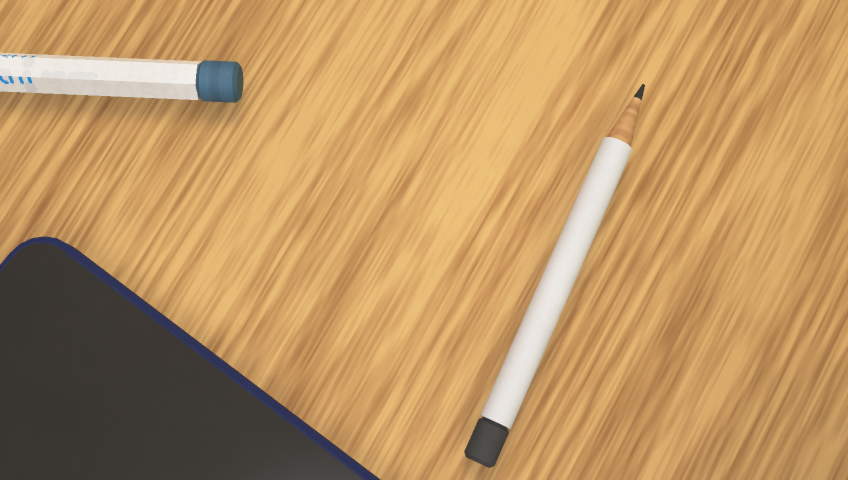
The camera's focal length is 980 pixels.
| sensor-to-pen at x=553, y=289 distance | 25 cm |
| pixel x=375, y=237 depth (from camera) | 26 cm |
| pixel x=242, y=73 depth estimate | 27 cm |
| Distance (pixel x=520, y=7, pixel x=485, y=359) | 10 cm |
